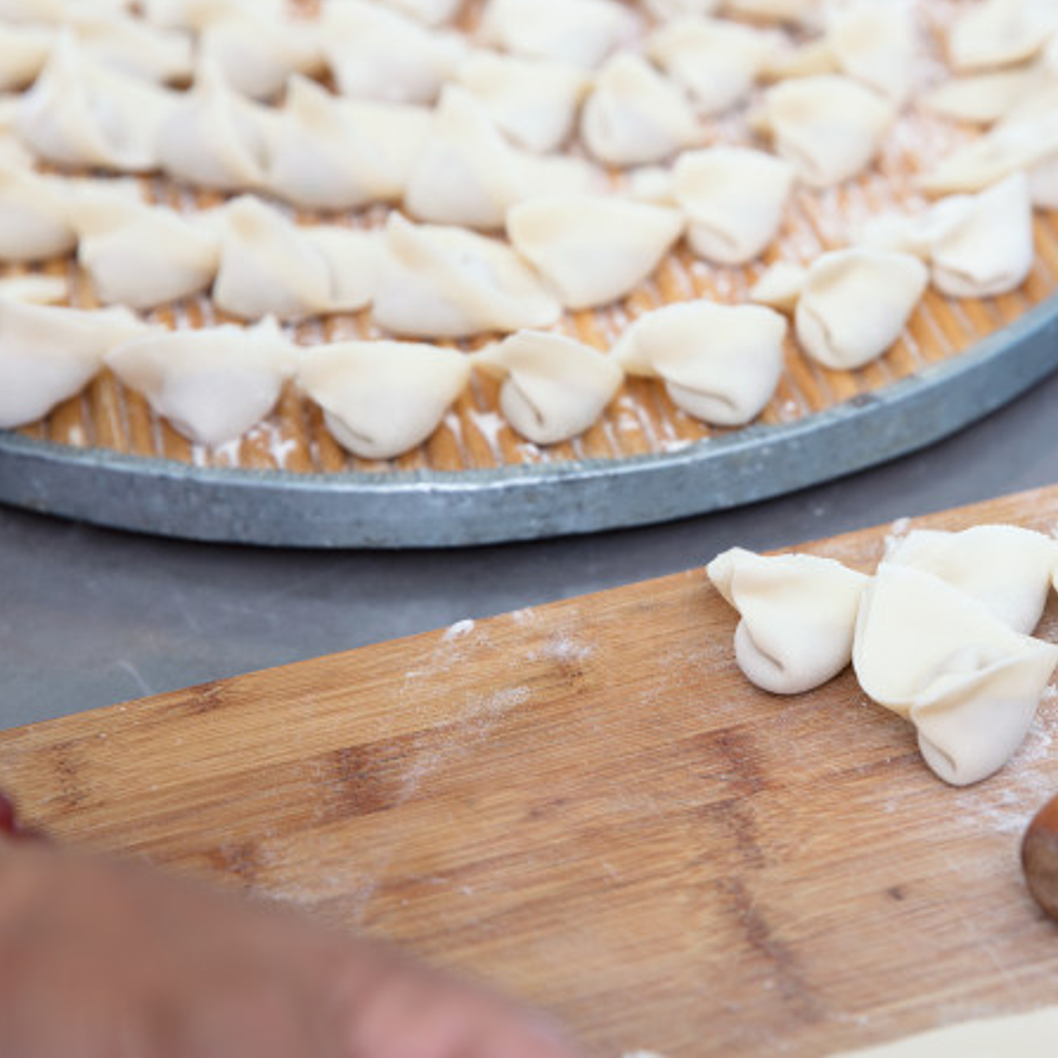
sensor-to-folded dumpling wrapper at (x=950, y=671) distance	53.4 centimeters
